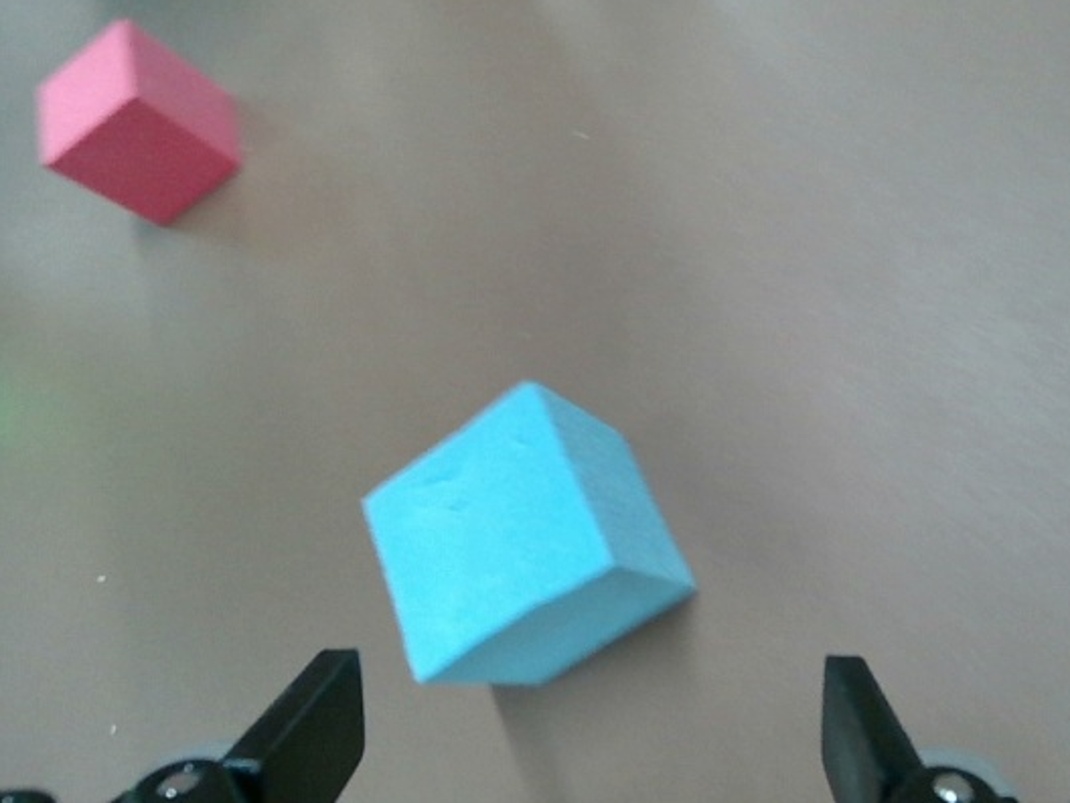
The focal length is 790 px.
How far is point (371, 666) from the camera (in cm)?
27.9
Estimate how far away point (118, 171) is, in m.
0.381
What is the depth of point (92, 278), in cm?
42.6
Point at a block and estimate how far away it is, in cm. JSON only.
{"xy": [527, 550], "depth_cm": 20.2}
